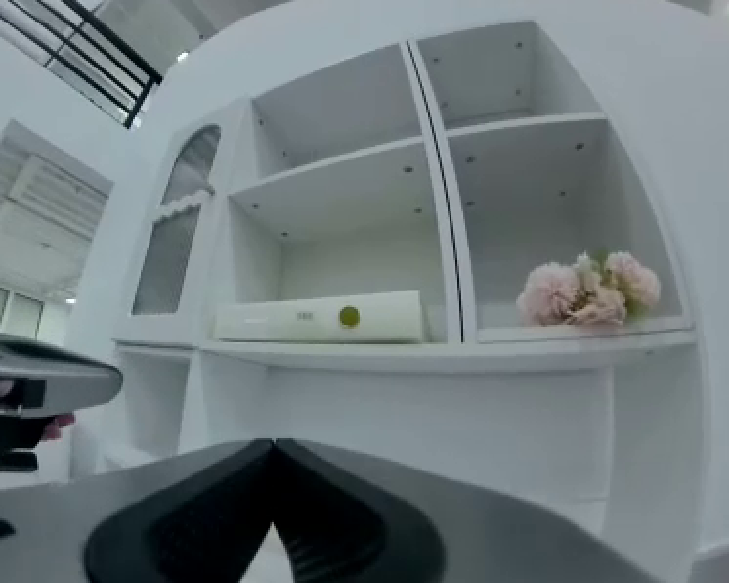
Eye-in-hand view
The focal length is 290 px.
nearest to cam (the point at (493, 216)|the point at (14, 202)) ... The point at (493, 216).
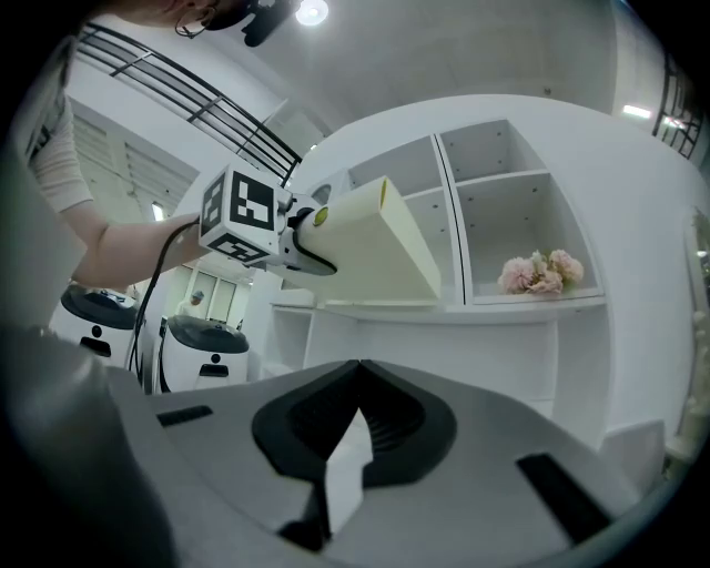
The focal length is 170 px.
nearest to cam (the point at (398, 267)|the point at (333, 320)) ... The point at (398, 267).
